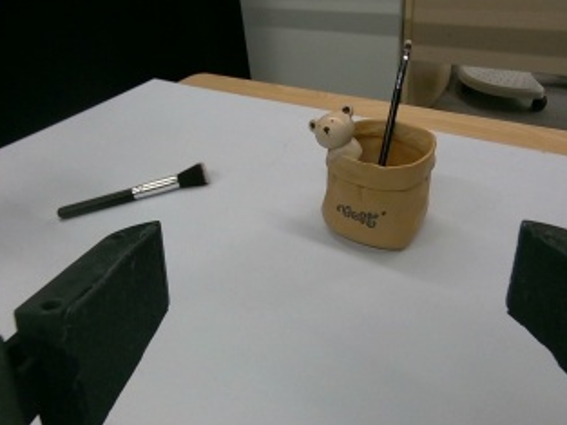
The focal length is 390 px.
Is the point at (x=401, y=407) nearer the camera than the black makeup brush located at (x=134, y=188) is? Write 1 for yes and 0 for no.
1
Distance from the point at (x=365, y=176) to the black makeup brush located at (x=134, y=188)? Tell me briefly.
24.2 cm
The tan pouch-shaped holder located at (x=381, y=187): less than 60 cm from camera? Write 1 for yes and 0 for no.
1
